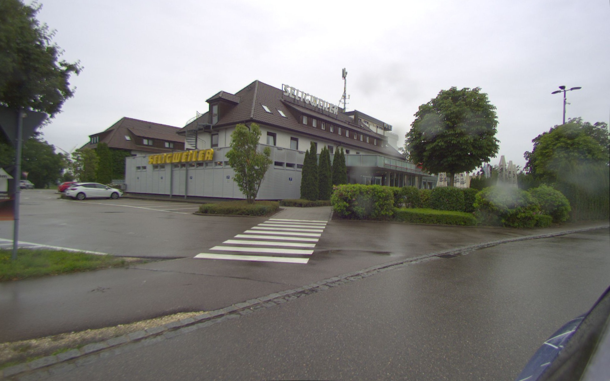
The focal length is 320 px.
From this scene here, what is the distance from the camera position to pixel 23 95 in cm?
554

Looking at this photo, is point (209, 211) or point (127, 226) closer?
point (127, 226)

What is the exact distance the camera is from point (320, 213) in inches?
604

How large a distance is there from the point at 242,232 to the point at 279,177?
41.6 ft

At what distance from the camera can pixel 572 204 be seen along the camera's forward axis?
1485 cm

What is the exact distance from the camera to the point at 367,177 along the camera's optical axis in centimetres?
3275

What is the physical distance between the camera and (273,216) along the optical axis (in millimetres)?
13758

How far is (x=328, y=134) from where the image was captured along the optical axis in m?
35.2

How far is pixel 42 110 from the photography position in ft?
21.2

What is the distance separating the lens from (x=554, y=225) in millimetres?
13739

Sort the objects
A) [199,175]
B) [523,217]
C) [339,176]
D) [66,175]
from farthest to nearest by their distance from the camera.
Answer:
1. [66,175]
2. [199,175]
3. [339,176]
4. [523,217]

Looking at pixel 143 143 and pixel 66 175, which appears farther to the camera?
pixel 143 143

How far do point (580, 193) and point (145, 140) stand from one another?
2100 inches

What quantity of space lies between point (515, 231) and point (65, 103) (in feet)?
45.4

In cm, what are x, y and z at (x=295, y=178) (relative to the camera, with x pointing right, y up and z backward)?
(-37, 56, -2333)

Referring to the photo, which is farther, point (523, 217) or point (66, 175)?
point (66, 175)

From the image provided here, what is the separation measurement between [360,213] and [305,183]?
7240 mm

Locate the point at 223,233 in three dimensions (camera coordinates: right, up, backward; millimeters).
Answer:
(-2251, -1306, -9218)

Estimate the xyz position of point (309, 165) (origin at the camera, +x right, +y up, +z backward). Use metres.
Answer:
(0.53, 1.29, -20.04)

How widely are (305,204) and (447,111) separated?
375 inches

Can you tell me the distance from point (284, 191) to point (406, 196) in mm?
9188

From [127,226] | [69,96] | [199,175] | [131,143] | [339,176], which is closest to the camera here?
[69,96]

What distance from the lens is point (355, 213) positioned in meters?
13.7
